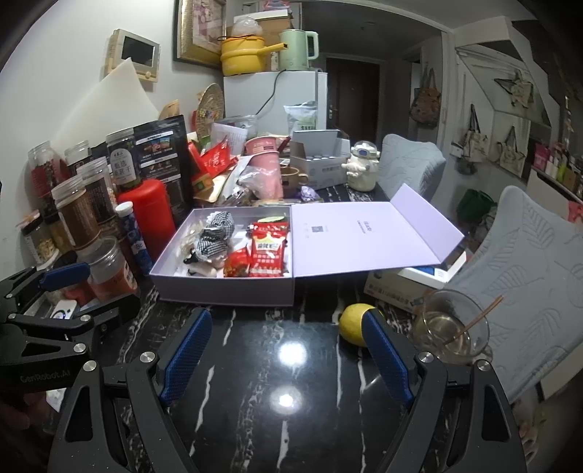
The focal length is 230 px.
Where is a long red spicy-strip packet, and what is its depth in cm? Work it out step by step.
Position in the image: (268, 245)
Opposite edges: (251, 248), (284, 250)
Size in the image = √((284 − 251)² + (250 − 248)²) = 33 px
Real size ≈ 5.3 cm
Depth = focal length × real size ÷ size in the image = 230 × 5.3 ÷ 33 = 36.9 cm
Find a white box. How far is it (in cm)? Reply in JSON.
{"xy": [403, 288], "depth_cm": 29.3}
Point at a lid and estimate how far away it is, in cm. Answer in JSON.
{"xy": [401, 232], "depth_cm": 35.5}
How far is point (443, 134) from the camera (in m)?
1.38
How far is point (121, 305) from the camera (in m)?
0.11
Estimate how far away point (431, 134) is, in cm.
164.9
